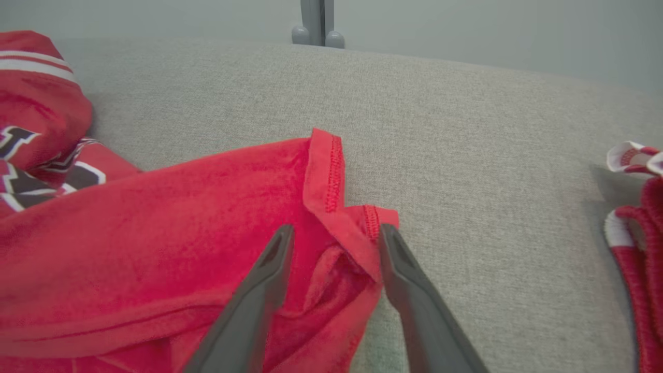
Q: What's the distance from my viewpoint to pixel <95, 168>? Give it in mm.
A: 125 millimeters
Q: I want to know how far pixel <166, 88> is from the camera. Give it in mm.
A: 210 millimeters
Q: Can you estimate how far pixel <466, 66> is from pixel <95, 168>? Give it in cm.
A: 30.3 centimeters
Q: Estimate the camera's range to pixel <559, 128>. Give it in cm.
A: 19.1 centimeters
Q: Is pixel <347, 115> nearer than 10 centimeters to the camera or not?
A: no
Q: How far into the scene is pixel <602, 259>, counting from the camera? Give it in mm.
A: 133 millimeters
